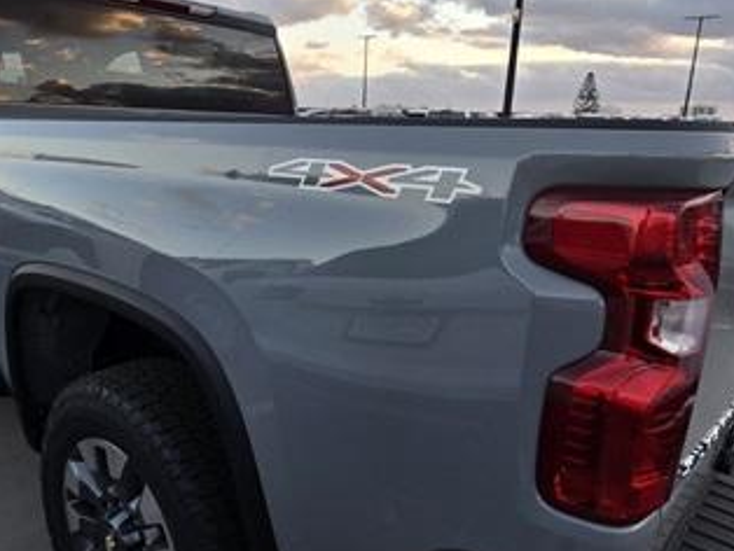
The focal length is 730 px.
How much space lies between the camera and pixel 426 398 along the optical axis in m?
1.26

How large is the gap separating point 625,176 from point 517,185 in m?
0.16

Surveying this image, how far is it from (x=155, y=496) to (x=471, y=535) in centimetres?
82

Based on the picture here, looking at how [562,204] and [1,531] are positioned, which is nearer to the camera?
[562,204]

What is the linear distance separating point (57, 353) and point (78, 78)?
4.18ft

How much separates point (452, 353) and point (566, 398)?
0.61ft

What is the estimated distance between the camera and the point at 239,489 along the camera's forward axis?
1.58 m

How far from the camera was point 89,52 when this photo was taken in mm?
2966

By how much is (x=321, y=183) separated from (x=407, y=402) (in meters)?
0.45

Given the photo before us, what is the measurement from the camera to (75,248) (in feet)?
6.29

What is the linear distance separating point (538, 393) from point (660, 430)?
19 centimetres

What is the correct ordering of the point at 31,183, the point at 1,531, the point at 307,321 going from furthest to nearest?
the point at 1,531 → the point at 31,183 → the point at 307,321

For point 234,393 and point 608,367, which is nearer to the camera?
point 608,367

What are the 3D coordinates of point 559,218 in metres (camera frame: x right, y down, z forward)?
(0.29, -0.09, 1.16)

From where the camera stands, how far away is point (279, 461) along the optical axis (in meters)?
1.48

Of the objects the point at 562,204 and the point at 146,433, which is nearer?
the point at 562,204

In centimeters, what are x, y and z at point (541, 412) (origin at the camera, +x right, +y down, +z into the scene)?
(27, 21, 117)

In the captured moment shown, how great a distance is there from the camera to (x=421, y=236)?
124cm

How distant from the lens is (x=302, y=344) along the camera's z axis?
1390 mm

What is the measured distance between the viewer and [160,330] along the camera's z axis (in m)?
1.68

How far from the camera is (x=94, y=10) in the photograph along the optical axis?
2.97 meters

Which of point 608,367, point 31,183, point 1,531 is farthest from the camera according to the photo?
point 1,531

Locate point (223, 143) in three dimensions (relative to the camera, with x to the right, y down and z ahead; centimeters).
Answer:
(-32, -29, 159)
